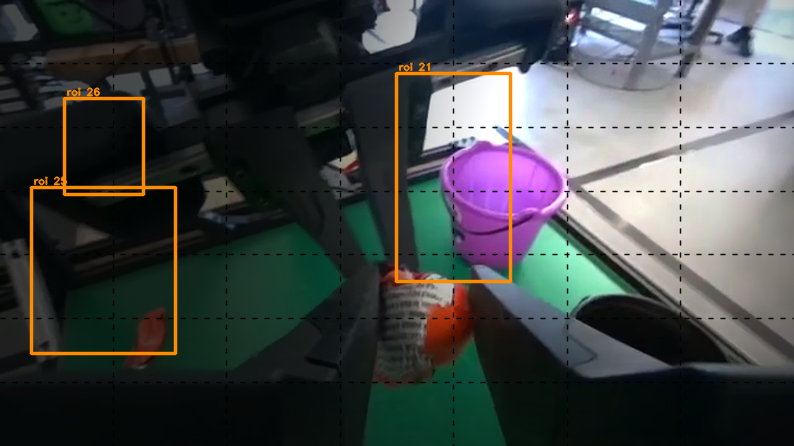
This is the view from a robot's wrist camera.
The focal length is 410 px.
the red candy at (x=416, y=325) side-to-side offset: Left by 0.6 cm
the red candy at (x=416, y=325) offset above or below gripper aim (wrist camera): Down by 0.5 cm
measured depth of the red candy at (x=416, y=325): 10.2 cm
